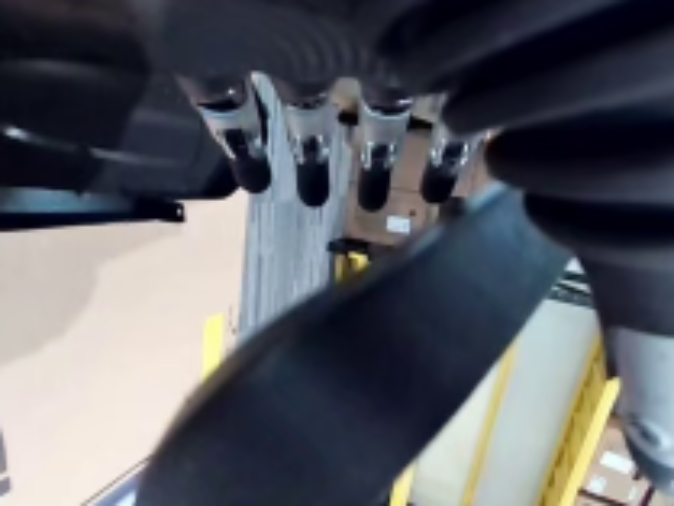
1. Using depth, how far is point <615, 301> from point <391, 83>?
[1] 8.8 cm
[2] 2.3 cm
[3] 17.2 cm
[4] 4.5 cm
[4]
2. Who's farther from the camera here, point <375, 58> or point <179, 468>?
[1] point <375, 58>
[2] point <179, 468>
[2]
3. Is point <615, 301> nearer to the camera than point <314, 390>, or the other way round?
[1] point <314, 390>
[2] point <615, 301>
[2]
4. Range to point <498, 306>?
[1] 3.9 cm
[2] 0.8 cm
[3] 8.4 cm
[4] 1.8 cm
[3]
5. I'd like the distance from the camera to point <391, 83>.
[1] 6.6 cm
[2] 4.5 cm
[1]
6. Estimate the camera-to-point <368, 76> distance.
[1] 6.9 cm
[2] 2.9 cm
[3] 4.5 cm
[1]
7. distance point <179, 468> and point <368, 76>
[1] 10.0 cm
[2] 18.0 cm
[1]
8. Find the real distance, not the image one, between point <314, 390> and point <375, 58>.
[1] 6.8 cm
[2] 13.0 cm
[1]
